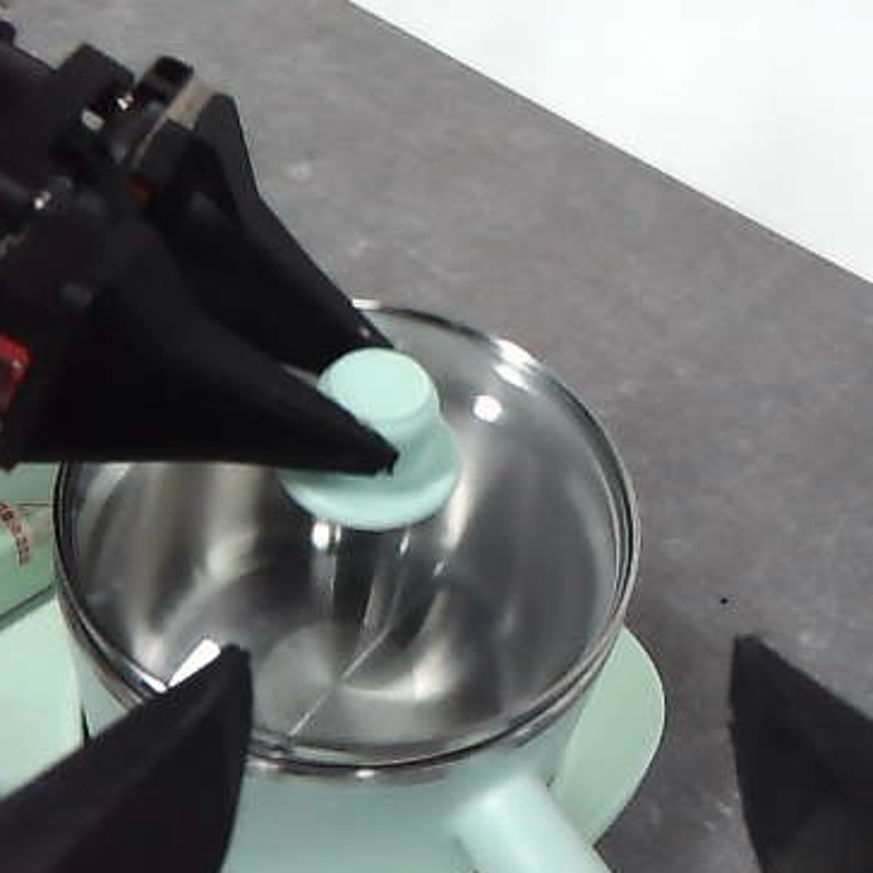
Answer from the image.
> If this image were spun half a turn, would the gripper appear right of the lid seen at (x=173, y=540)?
no
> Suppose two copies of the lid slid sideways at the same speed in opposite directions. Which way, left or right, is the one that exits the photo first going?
left
